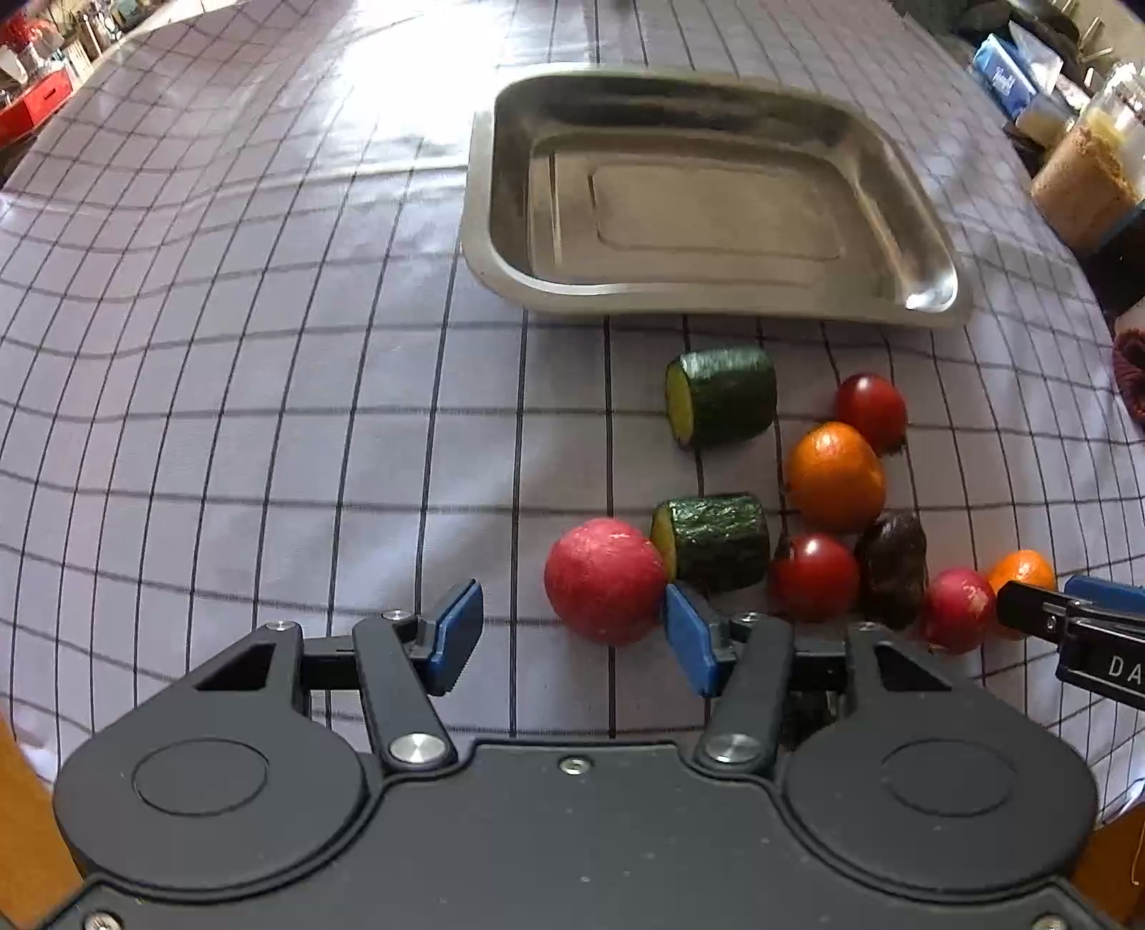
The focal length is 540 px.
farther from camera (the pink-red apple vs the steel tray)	the steel tray
